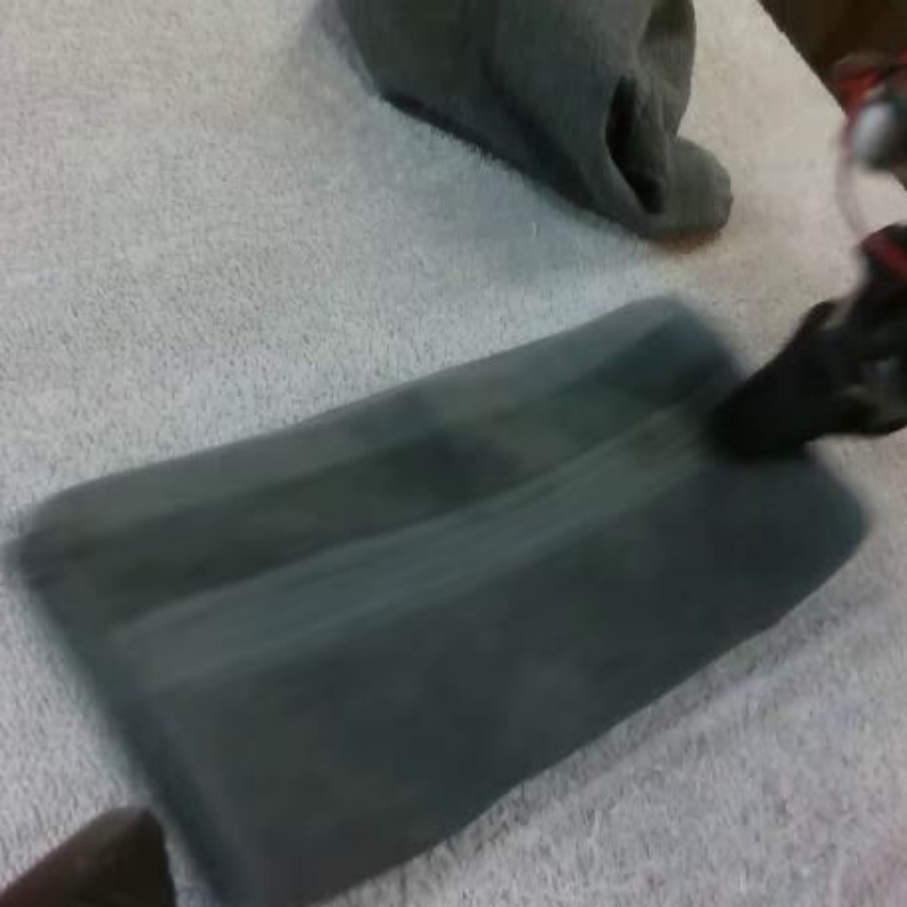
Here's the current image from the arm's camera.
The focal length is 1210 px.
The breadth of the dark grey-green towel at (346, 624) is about 5.3 in.
